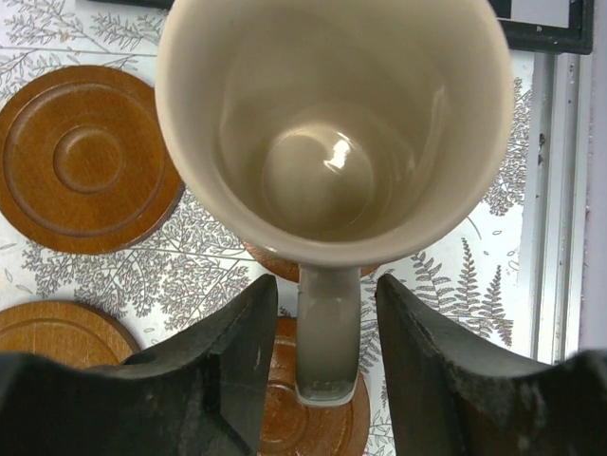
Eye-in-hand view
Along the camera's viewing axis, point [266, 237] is 97 mm out.
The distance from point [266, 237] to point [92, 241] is 180 mm.
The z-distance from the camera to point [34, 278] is 245 mm.
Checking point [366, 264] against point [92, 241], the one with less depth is point [366, 264].
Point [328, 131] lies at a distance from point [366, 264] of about 90 mm.
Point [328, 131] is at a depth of 172 mm.
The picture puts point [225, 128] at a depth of 135 mm.
